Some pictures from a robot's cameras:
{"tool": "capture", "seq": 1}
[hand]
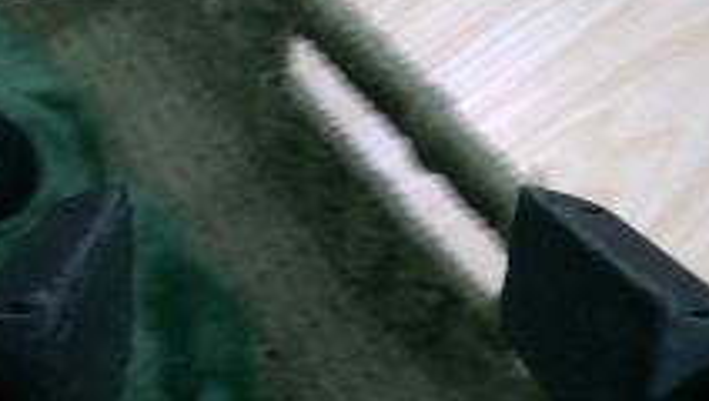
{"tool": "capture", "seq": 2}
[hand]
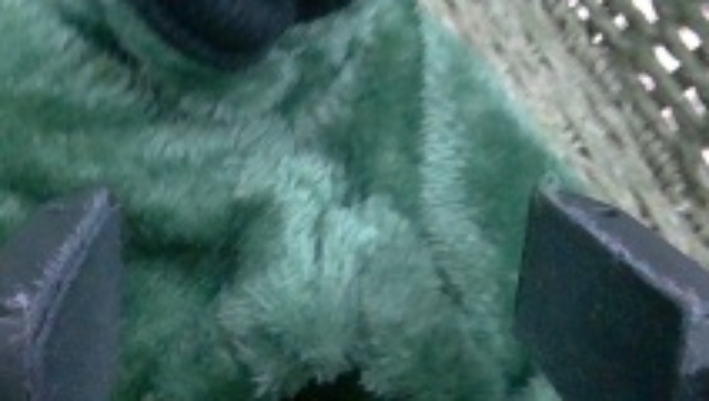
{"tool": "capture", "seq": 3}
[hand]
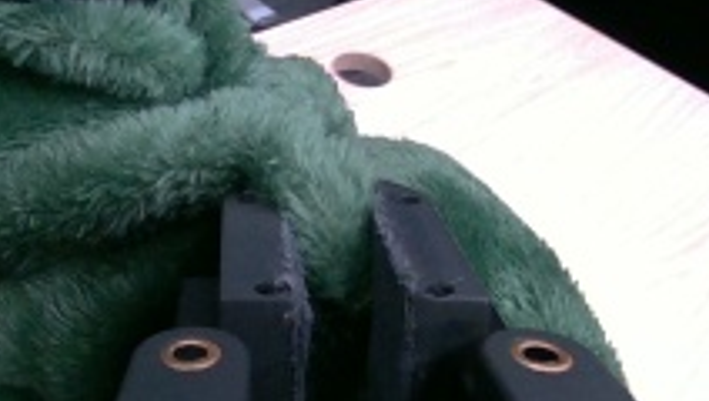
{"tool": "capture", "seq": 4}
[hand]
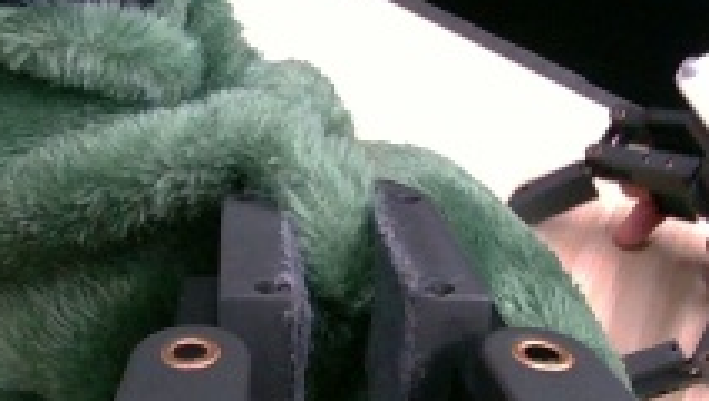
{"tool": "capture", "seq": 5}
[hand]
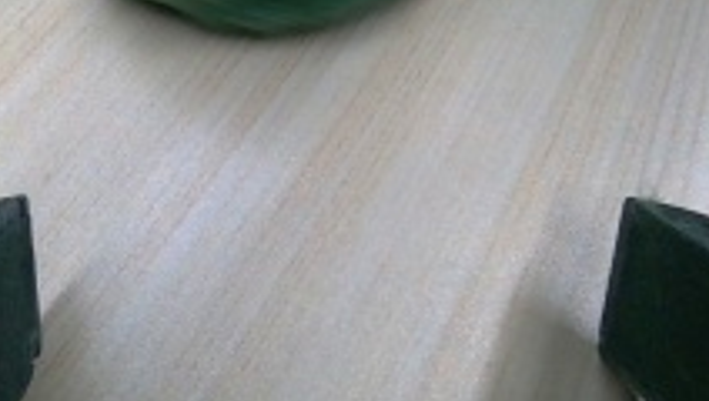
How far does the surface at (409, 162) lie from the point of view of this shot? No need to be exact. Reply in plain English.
It's roughly 12cm from the lens.
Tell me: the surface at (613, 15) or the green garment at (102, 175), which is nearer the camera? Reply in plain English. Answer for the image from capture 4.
The green garment at (102, 175).
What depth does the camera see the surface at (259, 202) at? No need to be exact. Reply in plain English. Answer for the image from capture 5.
Around 11cm.
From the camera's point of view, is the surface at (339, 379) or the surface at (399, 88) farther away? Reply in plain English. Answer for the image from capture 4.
I think the surface at (399, 88).
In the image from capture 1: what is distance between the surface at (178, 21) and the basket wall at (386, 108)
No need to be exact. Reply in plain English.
That's roughly 13cm.
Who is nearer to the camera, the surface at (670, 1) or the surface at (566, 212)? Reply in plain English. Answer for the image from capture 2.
The surface at (566, 212) is closer to the camera.
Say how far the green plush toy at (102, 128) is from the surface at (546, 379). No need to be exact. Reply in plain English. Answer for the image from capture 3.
About 6cm, straight-line.
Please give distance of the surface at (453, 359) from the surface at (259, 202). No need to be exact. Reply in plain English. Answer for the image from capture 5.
I'd say 4cm.
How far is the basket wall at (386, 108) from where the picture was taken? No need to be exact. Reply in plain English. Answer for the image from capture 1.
Roughly 15cm.
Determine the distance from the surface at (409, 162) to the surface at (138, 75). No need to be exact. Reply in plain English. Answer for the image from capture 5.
Somewhere around 5cm.
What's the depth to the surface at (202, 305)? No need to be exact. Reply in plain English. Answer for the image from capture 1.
That's 20cm.
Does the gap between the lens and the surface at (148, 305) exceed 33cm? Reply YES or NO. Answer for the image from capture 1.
NO.
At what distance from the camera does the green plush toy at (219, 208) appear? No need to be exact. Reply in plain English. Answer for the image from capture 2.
I'd say 12cm.
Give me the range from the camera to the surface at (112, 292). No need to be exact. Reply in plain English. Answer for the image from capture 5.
About 10cm.
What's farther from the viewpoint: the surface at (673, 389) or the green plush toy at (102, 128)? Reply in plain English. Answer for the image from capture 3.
My answer is the surface at (673, 389).
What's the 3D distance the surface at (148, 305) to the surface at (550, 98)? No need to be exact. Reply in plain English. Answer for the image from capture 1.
Around 18cm.
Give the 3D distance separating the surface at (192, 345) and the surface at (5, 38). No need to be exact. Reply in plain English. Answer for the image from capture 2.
About 6cm apart.
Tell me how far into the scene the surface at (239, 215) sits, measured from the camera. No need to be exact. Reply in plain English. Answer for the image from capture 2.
The camera is 12cm from the surface at (239, 215).
